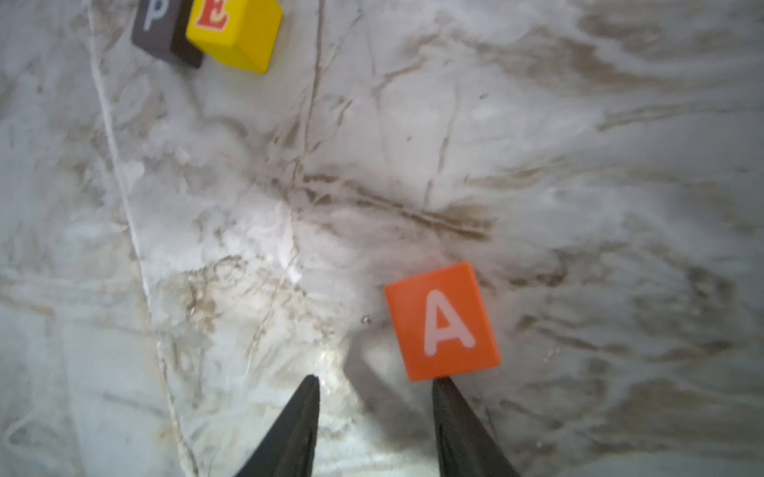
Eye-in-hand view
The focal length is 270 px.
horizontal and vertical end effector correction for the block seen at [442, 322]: Right 0.020 m and up 0.028 m.
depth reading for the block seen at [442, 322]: 0.084 m.
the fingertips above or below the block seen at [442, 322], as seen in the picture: Below.
